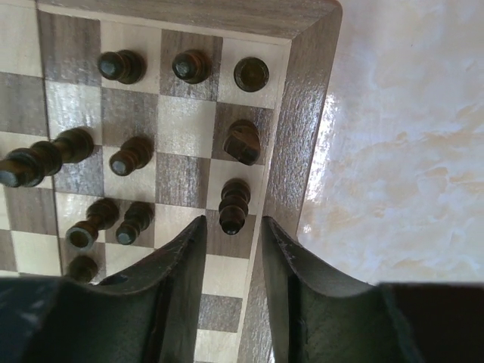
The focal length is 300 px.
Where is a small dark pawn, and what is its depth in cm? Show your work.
Position in the image: (236, 192)
Edge pixels: (219, 204), (247, 209)
Size in the image = sqrt((247 - 219)^2 + (209 - 204)^2) = 28 px
Physical size: about 1.4 cm
Depth = focal length * physical size / size in the image = 300 * 1.4 / 28 = 15.0 cm
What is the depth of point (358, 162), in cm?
18.9
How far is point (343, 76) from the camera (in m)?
0.17
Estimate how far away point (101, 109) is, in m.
0.15
